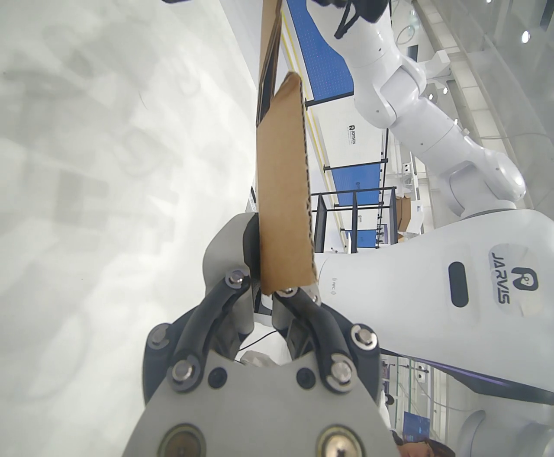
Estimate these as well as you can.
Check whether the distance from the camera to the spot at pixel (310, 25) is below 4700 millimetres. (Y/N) Y
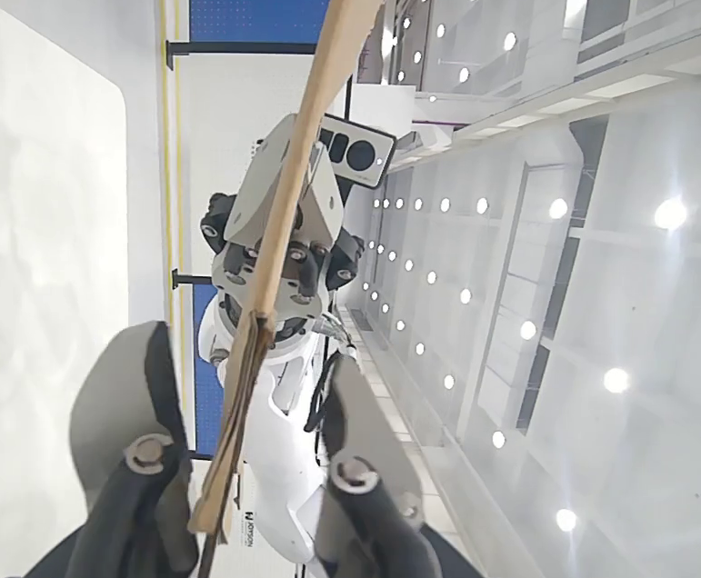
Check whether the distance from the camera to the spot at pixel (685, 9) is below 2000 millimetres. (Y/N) N
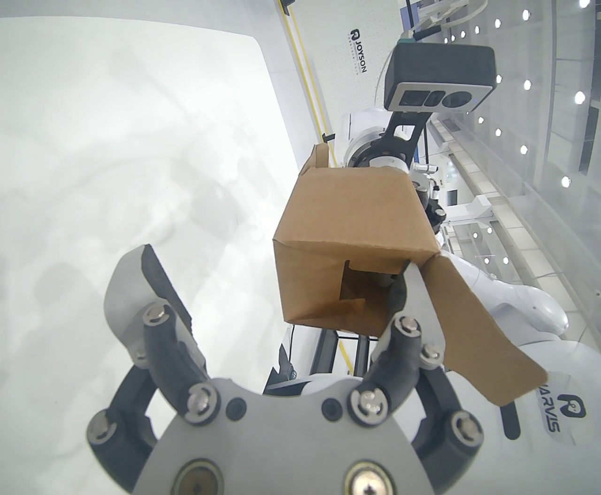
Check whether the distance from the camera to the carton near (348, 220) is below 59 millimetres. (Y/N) N
